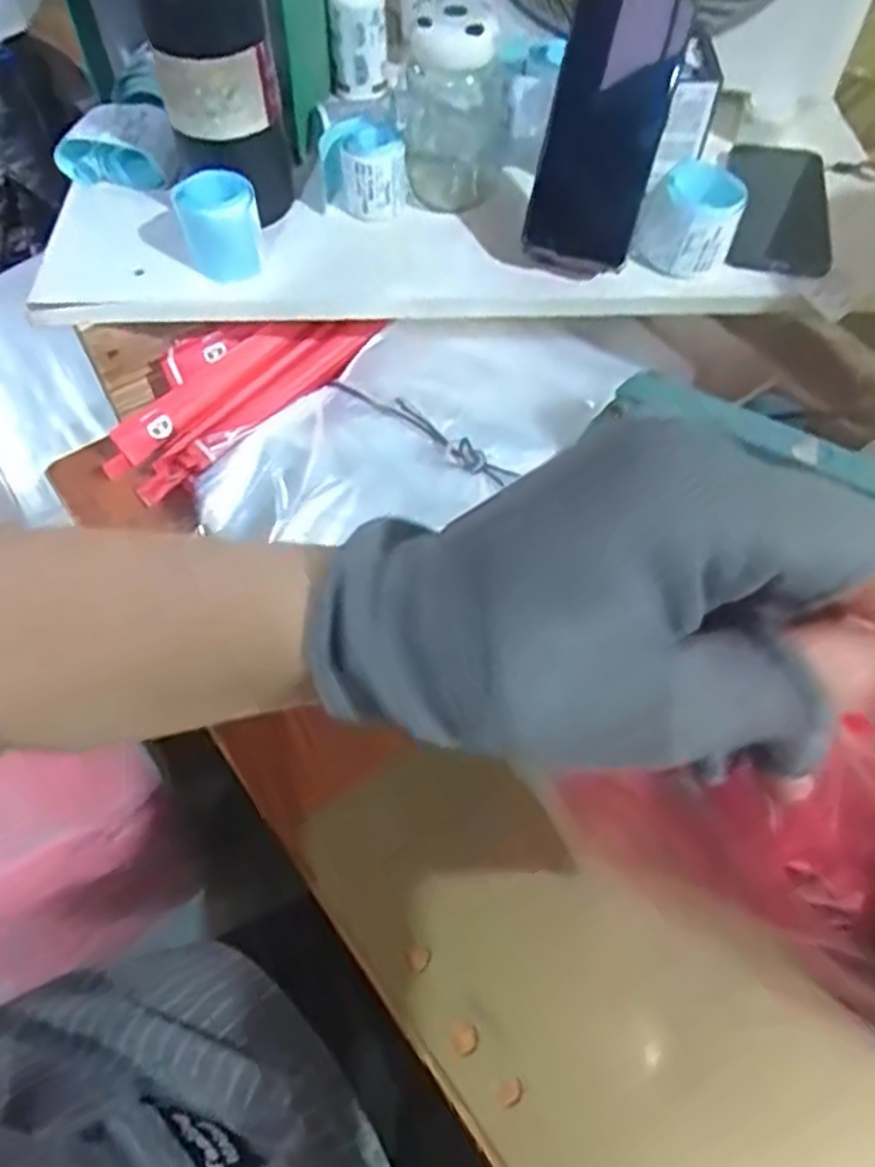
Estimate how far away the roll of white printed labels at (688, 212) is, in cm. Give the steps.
Opposite edges: (710, 163), (667, 276)
Actual size ≈ 9.1 cm
Size in pixels = √((710 − 667)² + (276 − 163)²) = 121 px
Focal length ≈ 780 px
Distance = focal length × actual size / size in pixels = 780 × 9.1 / 121 = 58.7 cm
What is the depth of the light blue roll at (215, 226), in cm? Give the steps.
Opposite edges: (217, 169), (218, 282)
Actual size ≈ 8.4 cm
Size in pixels = √((218 − 217)² + (282 − 169)²) = 113 px
Distance = focal length × actual size / size in pixels = 780 × 8.4 / 113 = 58.0 cm
